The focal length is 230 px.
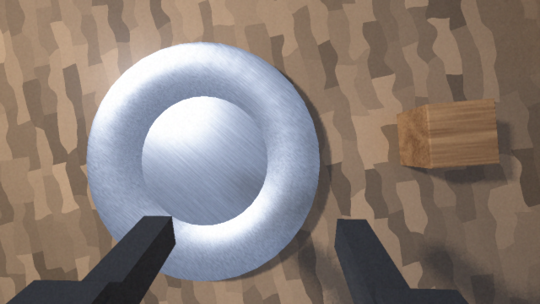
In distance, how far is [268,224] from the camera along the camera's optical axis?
0.20 meters

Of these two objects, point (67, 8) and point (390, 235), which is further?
point (67, 8)

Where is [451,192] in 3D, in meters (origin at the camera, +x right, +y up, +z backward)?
(0.155, -0.034, -0.197)

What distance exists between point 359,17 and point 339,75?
0.05 metres

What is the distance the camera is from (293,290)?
0.21 meters

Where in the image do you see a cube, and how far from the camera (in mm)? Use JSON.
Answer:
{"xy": [449, 134], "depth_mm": 155}

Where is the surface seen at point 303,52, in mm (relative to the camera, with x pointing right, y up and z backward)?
(30, 88, -205)

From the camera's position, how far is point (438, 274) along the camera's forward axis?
0.20m

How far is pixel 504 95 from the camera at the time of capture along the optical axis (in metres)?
0.19

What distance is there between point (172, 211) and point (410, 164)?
0.21 m

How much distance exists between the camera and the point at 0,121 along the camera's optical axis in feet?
0.74

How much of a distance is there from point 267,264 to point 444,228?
15.6cm

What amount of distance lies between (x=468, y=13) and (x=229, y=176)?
248 mm

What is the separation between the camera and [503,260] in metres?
0.19

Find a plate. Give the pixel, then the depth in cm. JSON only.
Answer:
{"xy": [205, 157], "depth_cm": 20.8}

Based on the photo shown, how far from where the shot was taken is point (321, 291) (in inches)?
8.07

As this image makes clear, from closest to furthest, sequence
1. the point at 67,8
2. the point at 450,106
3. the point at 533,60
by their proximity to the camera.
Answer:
the point at 450,106 → the point at 533,60 → the point at 67,8

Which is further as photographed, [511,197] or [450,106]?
[511,197]

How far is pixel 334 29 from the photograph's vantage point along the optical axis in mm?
203
